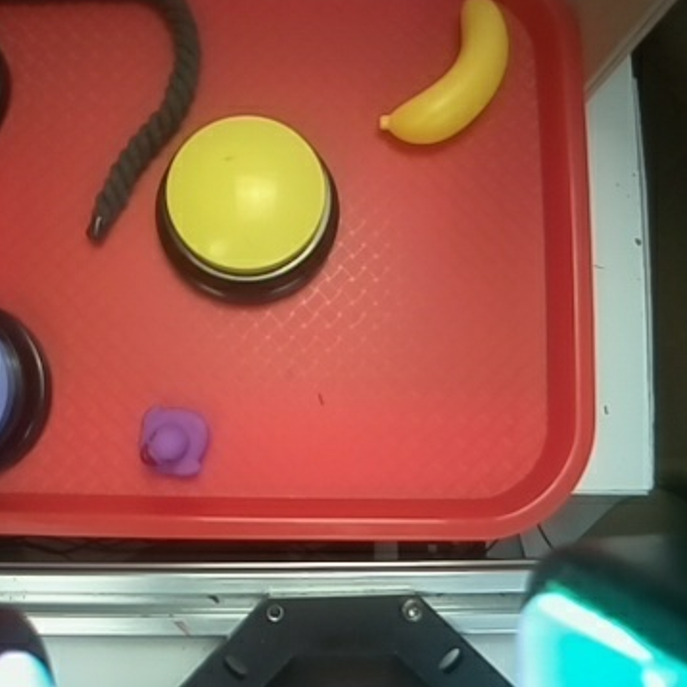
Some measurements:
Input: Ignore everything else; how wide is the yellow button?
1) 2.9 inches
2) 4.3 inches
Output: 1
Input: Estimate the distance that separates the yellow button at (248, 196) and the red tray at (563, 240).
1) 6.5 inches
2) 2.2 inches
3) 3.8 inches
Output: 1
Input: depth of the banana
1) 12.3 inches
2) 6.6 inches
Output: 1
